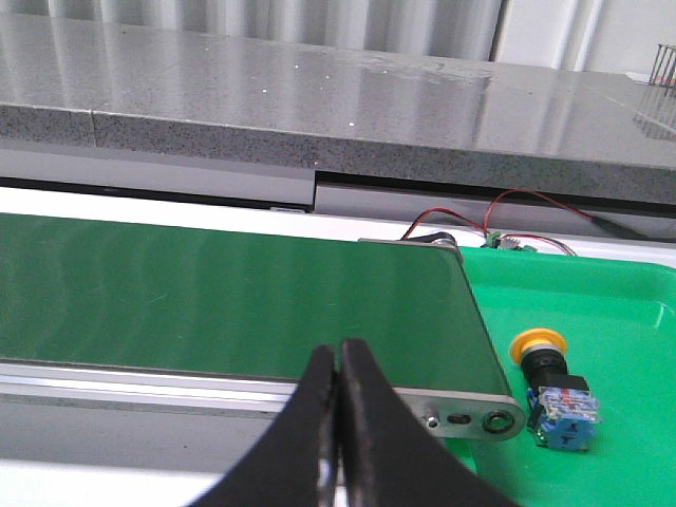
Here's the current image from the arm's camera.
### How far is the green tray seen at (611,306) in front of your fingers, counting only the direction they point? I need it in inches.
The green tray seen at (611,306) is 12 in ahead.

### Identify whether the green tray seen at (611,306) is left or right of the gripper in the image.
Going by the photo, right.

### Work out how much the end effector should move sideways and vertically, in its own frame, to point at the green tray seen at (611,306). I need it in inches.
To line the gripper up with the green tray seen at (611,306) in its own frame, it should move 9 in to the right and 5 in down.

